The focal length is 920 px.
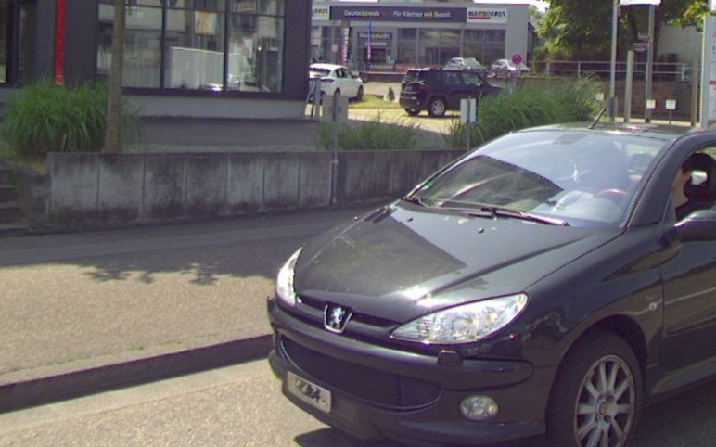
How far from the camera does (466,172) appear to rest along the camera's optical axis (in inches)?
207

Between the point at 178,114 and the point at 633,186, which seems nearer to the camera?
the point at 633,186

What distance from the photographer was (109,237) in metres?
8.73

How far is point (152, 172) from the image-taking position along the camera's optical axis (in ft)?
31.5

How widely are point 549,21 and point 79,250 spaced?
2169 inches

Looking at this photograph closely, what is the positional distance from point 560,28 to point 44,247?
186 ft

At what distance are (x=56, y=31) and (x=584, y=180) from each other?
53.2ft

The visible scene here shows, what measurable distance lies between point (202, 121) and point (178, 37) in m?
4.92

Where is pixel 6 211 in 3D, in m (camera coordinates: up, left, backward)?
(0.12, 3.38, -8.93)

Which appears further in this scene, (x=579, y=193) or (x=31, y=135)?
(x=31, y=135)

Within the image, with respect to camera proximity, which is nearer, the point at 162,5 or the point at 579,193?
the point at 579,193

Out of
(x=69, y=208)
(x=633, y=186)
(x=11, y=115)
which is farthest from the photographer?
(x=11, y=115)

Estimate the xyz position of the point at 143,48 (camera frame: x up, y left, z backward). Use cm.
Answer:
(460, 587, -2480)

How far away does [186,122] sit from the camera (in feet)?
65.6

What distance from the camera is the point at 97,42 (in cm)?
2001

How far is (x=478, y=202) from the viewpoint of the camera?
4.63 m

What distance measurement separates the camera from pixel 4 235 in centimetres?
861

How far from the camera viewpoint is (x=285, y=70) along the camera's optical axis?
22.0m

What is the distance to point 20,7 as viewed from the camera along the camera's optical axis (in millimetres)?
24460

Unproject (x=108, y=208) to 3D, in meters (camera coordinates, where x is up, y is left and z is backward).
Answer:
(0.17, 2.51, -9.32)

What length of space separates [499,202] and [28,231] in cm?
562

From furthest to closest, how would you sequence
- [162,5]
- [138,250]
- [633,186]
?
[162,5]
[138,250]
[633,186]

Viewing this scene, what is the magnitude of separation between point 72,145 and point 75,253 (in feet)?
11.6
